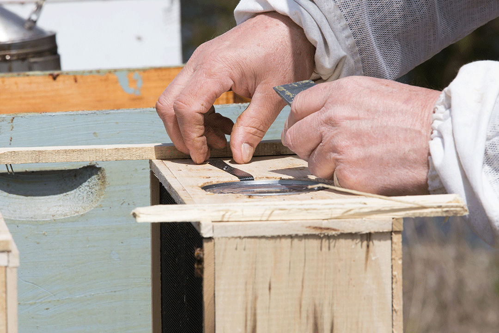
Comparing the circular metal can lid @ column 264, row 187 and the rough cut lumber @ column 306, row 209, the one that measures more along its longest axis is the rough cut lumber.
Between the rough cut lumber @ column 306, row 209 and the circular metal can lid @ column 264, row 187, the one lying at greater depth is the circular metal can lid.
The rough cut lumber @ column 306, row 209 lies at a distance from the circular metal can lid @ column 264, row 187 of about 5.2 inches.
